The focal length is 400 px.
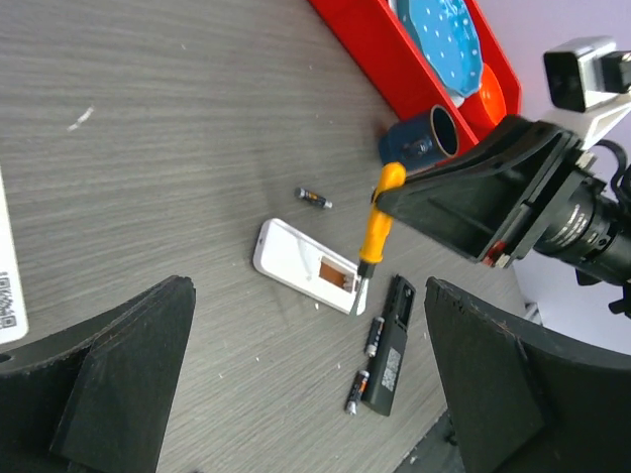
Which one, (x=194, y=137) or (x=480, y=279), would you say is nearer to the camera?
(x=194, y=137)

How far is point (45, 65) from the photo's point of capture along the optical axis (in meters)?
0.252

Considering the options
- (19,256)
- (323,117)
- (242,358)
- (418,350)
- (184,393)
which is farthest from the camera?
(418,350)

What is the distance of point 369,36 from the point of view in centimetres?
46.0

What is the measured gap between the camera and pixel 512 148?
0.831 feet

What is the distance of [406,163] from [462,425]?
39.5 cm

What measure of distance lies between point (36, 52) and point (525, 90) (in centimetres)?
73.9

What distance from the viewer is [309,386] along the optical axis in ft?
1.140

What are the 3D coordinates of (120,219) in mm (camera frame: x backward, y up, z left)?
(-265, 12, 131)

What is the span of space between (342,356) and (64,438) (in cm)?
33.0

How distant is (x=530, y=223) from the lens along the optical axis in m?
0.258

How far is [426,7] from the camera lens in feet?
1.842

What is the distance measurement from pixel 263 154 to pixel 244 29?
12.7cm

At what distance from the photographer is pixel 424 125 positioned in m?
0.444

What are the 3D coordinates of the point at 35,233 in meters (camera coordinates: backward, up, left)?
(-0.230, 0.002, 0.163)

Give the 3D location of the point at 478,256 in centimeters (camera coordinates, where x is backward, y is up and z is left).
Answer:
(-26.6, -1.4, -11.0)

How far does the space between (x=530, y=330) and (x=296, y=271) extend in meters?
0.256

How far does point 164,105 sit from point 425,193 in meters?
0.208

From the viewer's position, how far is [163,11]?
32.2cm

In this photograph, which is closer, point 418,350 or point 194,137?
point 194,137

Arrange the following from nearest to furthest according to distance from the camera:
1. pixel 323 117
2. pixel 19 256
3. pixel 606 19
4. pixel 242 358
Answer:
pixel 19 256
pixel 242 358
pixel 323 117
pixel 606 19

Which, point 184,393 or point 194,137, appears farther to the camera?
point 194,137

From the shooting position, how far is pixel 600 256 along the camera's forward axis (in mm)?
275
